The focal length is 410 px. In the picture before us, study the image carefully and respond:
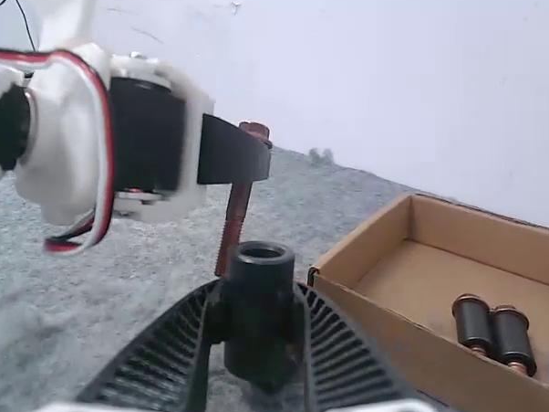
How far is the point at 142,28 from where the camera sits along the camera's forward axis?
0.739 meters

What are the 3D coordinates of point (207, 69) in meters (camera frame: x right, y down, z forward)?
(-0.107, -0.217, 0.657)

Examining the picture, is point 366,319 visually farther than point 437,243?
No

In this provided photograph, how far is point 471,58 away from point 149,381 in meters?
0.435

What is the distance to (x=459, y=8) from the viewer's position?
1.333ft

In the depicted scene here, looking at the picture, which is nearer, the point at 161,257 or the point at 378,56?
the point at 161,257

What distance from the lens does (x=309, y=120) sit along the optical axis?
557 mm

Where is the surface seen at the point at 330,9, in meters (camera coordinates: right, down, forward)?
(0.067, -0.235, 0.494)

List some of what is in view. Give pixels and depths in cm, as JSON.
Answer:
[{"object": "bolt", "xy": [236, 210], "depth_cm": 18.3}, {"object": "upright black sleeve", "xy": [258, 306], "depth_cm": 11.7}]

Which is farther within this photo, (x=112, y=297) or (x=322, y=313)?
(x=112, y=297)

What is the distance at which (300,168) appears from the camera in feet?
1.727

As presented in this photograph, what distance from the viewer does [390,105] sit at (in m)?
0.477

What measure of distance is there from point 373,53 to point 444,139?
12.7 cm

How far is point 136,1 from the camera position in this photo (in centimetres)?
73.2

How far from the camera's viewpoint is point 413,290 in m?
0.297

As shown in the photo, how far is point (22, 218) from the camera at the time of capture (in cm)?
36.6

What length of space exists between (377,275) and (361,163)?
0.241 metres

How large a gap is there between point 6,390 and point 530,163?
1.481 feet
